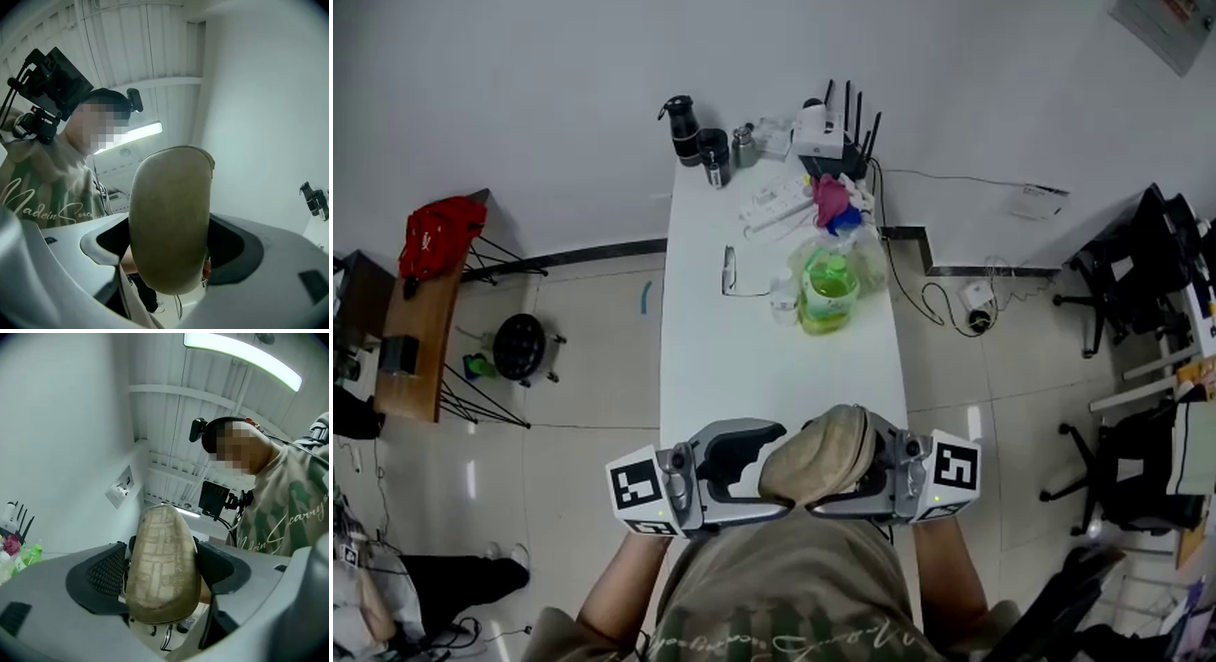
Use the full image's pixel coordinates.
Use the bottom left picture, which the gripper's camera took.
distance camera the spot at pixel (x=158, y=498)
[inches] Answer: 145.3 in.
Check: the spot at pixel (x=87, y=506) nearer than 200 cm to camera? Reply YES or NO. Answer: YES.
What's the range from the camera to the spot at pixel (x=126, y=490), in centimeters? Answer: 164.2 cm.
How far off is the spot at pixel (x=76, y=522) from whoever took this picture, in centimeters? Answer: 80.5 cm.
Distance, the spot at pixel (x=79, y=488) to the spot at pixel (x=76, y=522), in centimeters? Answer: 39.1 cm.
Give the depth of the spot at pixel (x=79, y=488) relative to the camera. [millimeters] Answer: 905 mm.
